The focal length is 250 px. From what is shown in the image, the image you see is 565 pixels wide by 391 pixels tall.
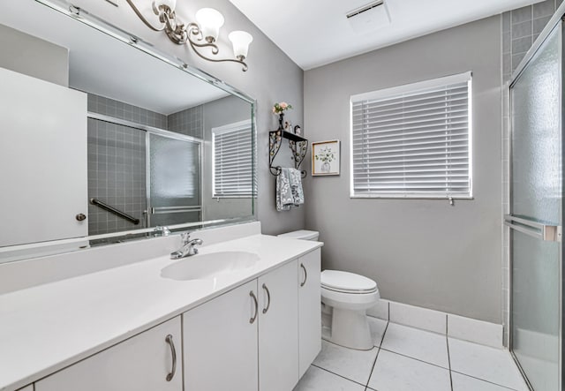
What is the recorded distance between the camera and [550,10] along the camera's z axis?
1.57 m

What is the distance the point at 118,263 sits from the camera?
1022 mm

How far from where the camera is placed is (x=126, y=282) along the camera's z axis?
0.86m

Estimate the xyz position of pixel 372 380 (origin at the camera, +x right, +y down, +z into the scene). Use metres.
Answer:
(0.52, 1.07, 1.43)

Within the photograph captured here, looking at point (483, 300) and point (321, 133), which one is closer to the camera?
point (483, 300)

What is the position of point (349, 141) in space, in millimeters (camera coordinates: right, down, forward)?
(612, -494, 2268)

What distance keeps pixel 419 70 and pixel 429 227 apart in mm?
1251

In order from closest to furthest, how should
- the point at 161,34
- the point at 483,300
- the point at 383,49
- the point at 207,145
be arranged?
1. the point at 161,34
2. the point at 207,145
3. the point at 483,300
4. the point at 383,49

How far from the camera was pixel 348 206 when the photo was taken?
2.27m

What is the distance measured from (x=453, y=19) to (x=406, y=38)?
314 mm

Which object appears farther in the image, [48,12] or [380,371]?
[380,371]

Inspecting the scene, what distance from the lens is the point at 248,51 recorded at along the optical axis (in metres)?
1.80

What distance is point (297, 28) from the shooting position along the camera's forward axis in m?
1.88

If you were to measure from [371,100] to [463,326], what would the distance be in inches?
75.7

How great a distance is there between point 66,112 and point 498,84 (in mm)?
2478

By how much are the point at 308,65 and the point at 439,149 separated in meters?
1.42

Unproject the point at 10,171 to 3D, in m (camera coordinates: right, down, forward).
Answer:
(-0.86, -0.08, 0.78)

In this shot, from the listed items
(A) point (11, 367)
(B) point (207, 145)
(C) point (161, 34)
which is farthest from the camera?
(B) point (207, 145)

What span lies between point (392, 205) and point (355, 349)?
1.13 meters

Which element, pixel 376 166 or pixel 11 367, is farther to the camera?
pixel 376 166

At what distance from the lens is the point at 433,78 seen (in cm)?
192

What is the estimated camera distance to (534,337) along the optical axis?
1.33m

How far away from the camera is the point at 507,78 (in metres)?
1.69
